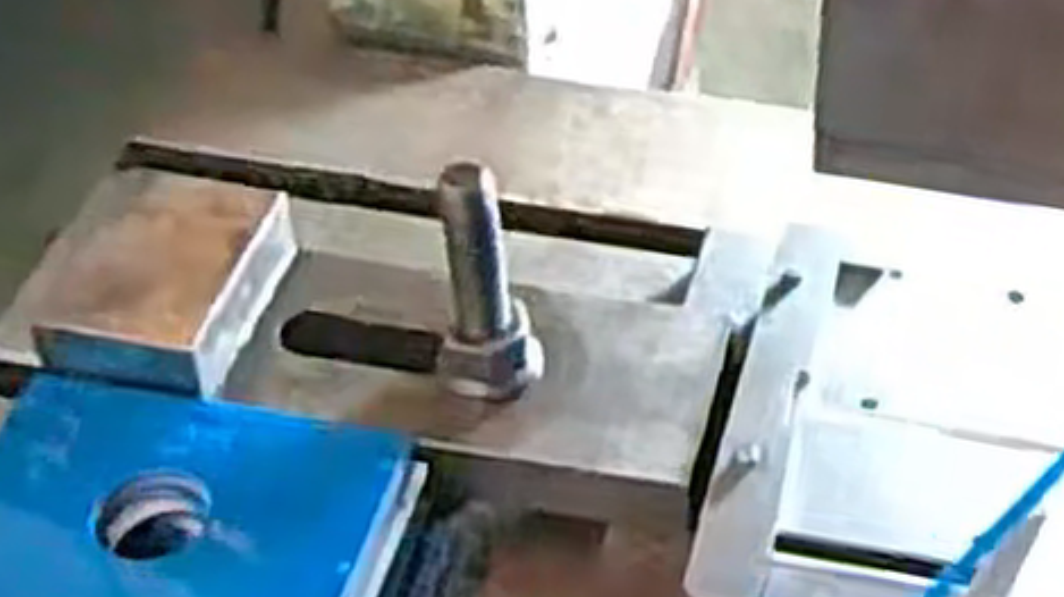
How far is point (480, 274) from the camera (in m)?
0.585
